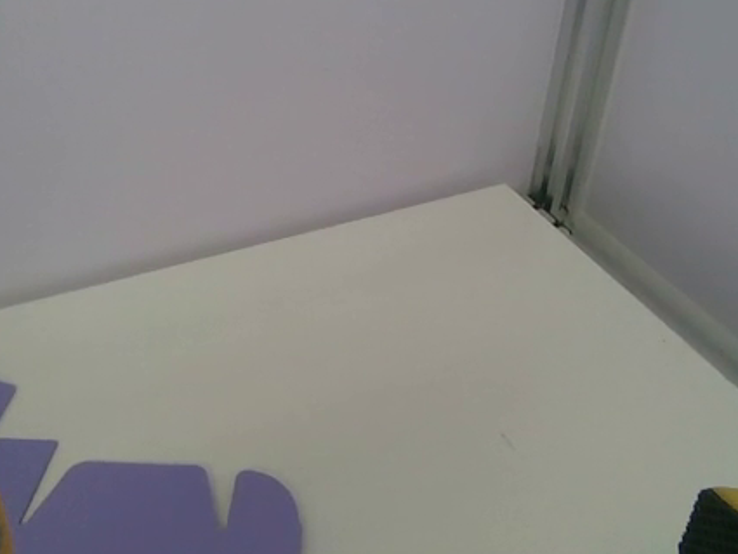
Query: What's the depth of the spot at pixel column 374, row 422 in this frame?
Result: 397mm
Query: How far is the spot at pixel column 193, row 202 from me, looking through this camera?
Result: 492mm
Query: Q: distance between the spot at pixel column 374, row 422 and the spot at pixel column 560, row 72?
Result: 358mm
